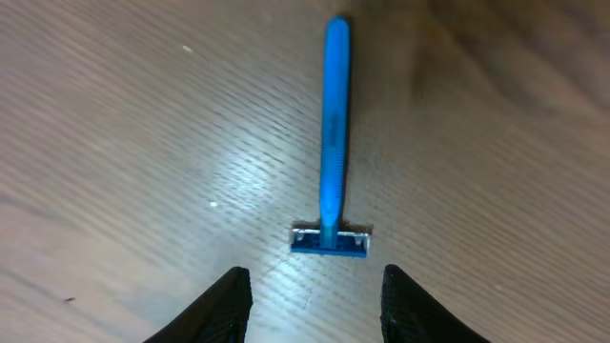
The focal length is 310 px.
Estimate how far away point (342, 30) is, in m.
0.127
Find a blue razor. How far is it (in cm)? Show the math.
Position in the image: (322, 239)
Edge pixels: (329, 254), (349, 30)
Apparent size = √((349 - 329)² + (254 - 30)²) = 225 px
Real size ≈ 10.8 cm
Depth = focal length · real size / apparent size = 310 · 10.8 / 225 = 14.9 cm
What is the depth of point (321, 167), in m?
0.151
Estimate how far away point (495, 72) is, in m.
0.133
